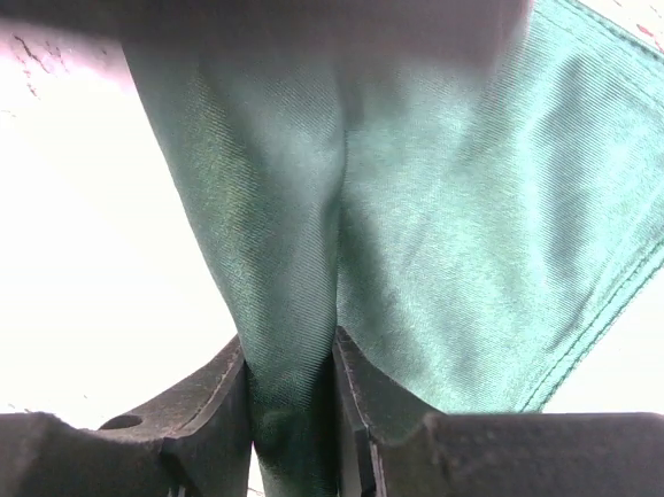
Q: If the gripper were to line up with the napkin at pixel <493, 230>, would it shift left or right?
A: Right
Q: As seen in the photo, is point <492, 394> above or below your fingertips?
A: Below
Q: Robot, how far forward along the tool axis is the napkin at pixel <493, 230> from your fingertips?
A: 2 centimeters
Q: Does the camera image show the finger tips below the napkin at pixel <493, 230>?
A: Yes
